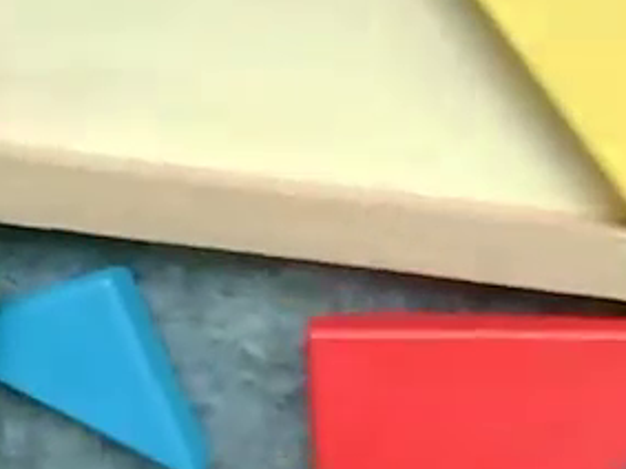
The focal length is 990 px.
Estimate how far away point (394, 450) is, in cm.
14.9
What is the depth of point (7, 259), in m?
0.155
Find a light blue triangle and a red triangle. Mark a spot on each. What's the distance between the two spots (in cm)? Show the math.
Light blue triangle: at (76, 344), depth ≈ 14.9 cm
Red triangle: at (465, 432), depth ≈ 14.8 cm
Gap in the image plane ≈ 5.9 cm
Depth gap = 14.9 − 14.8 = 0.1 cm
Straight-line distance = √(gap in the image plane² + depth gap²) = √(5.9² + 0.1²) = 5.9 cm
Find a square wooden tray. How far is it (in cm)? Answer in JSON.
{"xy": [204, 40], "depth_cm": 14.0}
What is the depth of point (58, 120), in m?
0.142
